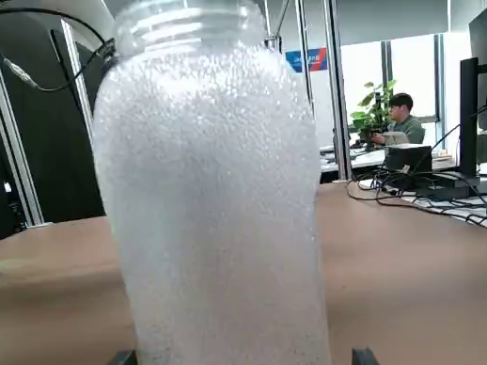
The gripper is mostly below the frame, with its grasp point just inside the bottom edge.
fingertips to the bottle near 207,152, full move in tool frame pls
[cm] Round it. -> 1cm left, 8cm up and 3cm back, relative to the hand.
